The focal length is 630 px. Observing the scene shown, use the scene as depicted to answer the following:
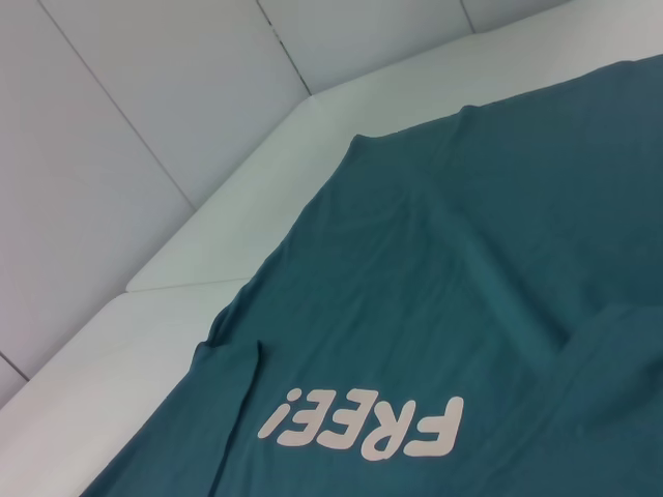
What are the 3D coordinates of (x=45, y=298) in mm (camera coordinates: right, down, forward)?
(-426, 69, 923)

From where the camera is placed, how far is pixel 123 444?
24.14 inches

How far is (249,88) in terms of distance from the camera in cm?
123.8

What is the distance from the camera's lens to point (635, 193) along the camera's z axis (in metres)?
0.493

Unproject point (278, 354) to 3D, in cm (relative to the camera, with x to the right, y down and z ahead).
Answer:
(-5.5, 9.6, 58.5)

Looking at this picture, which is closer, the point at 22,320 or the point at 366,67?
the point at 22,320

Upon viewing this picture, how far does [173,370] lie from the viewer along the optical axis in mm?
683

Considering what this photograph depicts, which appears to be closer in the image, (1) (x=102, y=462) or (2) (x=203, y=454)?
(2) (x=203, y=454)

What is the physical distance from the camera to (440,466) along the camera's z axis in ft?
1.250

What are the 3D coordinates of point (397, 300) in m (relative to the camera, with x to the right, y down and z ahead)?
(0.052, 0.043, 0.549)

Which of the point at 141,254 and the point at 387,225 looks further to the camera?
the point at 141,254

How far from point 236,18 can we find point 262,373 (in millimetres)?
871

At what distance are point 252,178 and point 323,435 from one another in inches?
27.88

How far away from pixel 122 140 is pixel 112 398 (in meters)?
0.484

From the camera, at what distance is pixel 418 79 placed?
103.8 cm

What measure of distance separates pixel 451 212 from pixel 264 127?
0.723m

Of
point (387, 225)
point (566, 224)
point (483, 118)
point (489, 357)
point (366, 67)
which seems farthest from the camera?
point (366, 67)

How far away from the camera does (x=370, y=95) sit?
43.84 inches

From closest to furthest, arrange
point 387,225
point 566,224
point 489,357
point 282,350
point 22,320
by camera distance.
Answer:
point 489,357, point 566,224, point 282,350, point 387,225, point 22,320

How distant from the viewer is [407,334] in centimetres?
50.3

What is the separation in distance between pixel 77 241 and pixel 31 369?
0.644 feet

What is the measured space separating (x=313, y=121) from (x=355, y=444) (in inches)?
33.04

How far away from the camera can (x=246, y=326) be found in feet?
2.181
